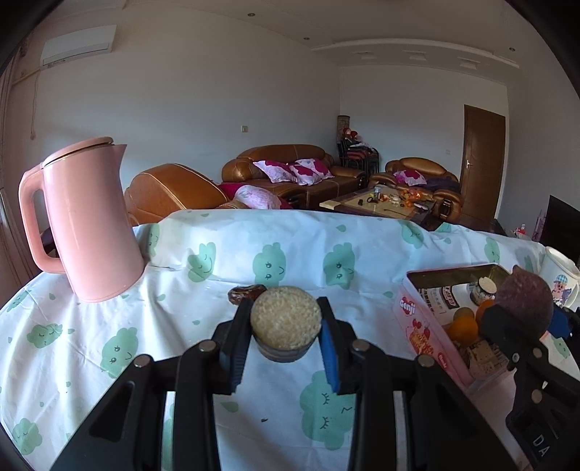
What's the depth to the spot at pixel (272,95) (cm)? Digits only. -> 265
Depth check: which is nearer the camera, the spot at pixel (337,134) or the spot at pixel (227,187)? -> spot at pixel (227,187)
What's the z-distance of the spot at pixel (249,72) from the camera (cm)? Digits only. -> 223
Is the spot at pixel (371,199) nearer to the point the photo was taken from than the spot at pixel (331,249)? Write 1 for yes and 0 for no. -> 0
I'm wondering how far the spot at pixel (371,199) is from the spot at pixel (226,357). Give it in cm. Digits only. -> 196
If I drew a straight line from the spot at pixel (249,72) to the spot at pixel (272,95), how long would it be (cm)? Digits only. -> 53
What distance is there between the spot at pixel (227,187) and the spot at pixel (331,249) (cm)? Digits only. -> 125
